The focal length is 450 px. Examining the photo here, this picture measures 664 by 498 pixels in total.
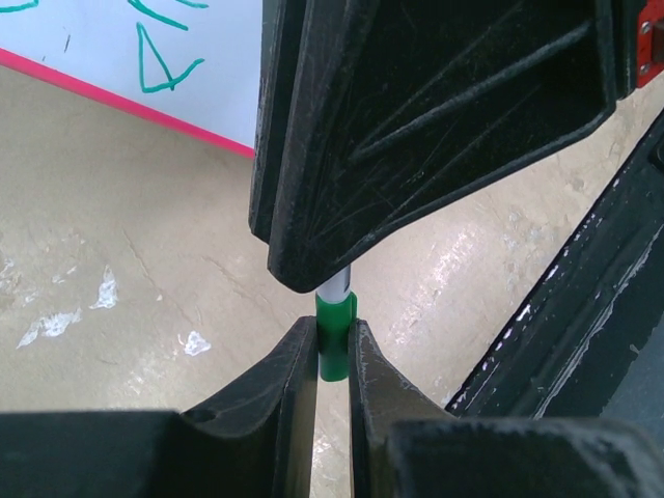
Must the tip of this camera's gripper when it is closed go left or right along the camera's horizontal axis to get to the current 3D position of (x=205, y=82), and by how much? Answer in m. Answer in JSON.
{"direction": "left", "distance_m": 0.073}

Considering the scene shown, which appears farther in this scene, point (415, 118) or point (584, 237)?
point (584, 237)

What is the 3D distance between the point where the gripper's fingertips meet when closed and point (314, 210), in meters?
0.064

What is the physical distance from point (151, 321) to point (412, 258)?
0.200m

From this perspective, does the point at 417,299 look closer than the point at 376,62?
No

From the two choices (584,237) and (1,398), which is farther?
(584,237)

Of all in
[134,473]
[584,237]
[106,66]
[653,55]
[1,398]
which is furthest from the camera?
[584,237]

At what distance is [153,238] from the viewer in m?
0.325

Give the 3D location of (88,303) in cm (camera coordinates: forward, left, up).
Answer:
(31.3, 16.6, -3.7)

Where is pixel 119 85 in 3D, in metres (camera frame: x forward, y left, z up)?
(0.229, 0.106, 0.082)

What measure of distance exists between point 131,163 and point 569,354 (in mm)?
381

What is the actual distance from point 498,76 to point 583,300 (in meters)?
0.361

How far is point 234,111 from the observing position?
10.80 inches

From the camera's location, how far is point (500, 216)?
378 mm

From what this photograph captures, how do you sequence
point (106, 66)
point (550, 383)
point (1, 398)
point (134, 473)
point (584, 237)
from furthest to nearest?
point (584, 237) > point (550, 383) > point (1, 398) > point (106, 66) > point (134, 473)

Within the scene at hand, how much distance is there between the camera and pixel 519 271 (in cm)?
37.6

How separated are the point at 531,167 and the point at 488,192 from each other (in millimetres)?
52

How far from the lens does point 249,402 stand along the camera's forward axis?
0.259ft

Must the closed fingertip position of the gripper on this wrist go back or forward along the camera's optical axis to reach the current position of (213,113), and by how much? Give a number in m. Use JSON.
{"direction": "forward", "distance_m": 0.116}

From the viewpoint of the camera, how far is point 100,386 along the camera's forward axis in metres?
0.308

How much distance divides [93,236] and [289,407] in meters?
0.289

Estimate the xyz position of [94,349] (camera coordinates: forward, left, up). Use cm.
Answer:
(31.0, 16.1, -6.8)

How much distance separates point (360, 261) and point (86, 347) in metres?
0.201

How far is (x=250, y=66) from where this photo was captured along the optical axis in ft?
0.924

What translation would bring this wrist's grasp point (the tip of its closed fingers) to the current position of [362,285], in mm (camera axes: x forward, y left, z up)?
(201, -24, -3)

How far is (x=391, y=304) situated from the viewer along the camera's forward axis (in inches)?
13.85

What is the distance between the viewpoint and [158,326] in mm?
319
